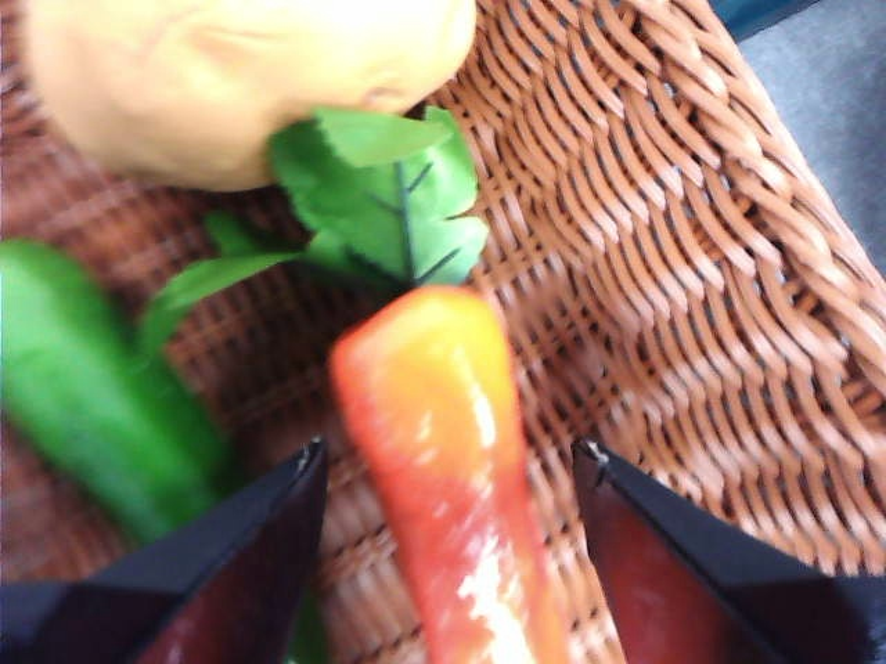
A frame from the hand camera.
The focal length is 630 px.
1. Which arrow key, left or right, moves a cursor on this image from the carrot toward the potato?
Left.
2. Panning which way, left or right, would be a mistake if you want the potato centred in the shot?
Right.
